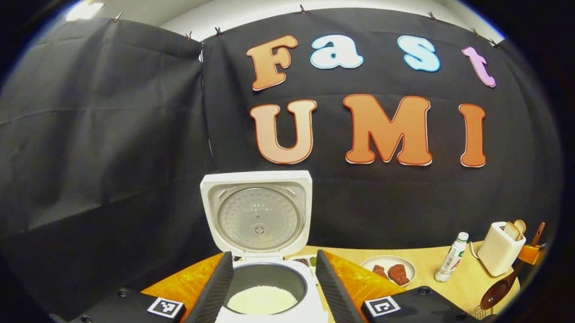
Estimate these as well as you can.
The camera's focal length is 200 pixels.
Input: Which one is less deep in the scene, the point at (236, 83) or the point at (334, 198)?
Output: the point at (334, 198)
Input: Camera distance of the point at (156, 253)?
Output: about 60.3 centimeters
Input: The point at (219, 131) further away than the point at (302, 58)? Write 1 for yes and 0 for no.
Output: 1
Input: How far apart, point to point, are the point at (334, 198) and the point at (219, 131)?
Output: about 72.0 centimeters
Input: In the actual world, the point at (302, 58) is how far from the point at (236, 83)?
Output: about 38.2 centimeters
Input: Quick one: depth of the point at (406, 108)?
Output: about 62.7 centimeters
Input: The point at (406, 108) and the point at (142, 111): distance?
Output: about 105.8 centimeters
